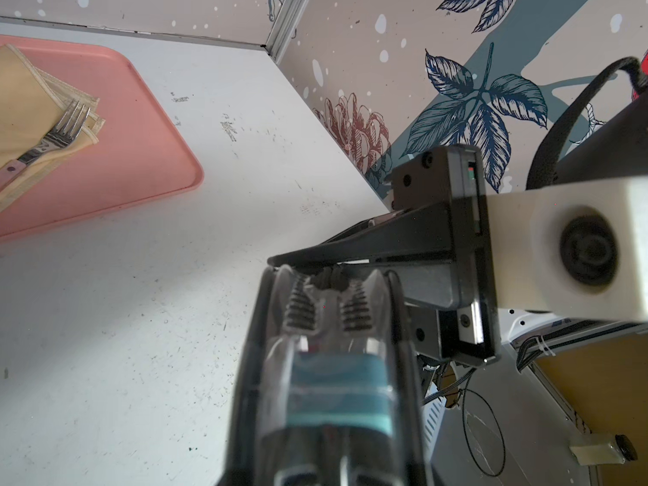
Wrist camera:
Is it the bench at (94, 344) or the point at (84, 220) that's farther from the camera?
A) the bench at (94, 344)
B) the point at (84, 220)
B
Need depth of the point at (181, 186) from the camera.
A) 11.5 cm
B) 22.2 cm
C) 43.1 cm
C
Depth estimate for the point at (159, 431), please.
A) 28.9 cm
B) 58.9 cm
A
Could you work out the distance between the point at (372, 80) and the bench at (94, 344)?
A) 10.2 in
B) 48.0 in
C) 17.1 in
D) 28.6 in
D
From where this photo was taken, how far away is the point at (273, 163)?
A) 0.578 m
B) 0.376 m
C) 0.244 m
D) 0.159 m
A
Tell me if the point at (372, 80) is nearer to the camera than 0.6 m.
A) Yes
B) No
B
